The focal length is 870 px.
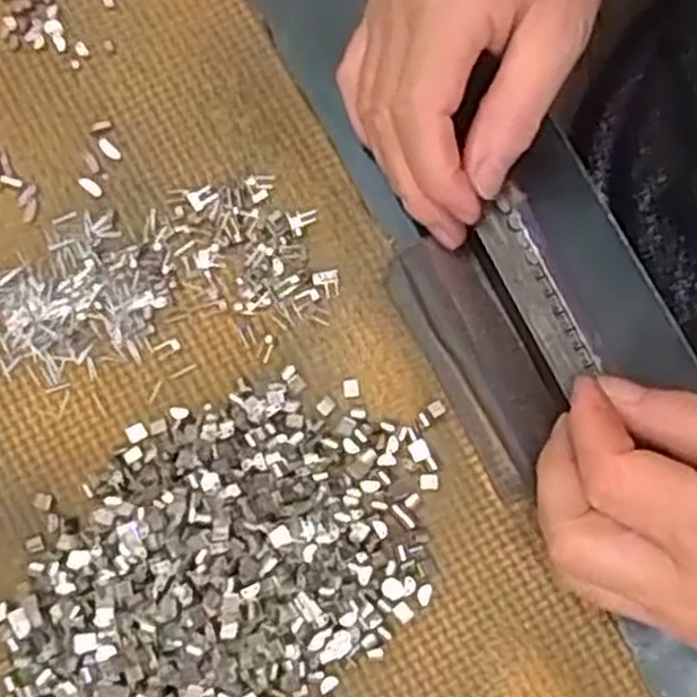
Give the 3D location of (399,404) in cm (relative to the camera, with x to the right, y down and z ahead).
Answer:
(1.9, 2.1, 32.0)

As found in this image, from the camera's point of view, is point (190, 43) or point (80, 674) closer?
point (80, 674)

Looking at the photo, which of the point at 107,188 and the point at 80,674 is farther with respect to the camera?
the point at 107,188

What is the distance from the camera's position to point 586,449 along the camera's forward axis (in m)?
0.251

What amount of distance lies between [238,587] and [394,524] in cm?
5.8

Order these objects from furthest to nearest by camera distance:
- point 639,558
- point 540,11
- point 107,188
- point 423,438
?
point 107,188
point 423,438
point 540,11
point 639,558

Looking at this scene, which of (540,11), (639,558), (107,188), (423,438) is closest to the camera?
(639,558)

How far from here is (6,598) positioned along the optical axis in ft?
1.057

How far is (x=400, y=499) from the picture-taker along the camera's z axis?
30.9 centimetres

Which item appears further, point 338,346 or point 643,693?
point 338,346

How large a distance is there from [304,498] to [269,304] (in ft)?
0.244

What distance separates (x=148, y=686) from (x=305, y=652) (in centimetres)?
5.4

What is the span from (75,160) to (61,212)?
0.022m

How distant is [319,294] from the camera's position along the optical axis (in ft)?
1.087

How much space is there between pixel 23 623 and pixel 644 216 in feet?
0.961

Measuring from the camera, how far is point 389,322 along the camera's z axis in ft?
1.075

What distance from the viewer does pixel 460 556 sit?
0.304 m

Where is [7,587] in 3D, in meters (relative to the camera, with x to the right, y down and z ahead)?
(-0.122, 0.086, 0.323)

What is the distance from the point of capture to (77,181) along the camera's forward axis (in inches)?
13.85

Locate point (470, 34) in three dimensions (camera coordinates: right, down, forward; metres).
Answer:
(0.039, -0.100, 0.278)

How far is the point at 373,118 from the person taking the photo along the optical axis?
307 mm

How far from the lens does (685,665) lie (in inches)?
11.49

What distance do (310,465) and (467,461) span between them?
57 mm
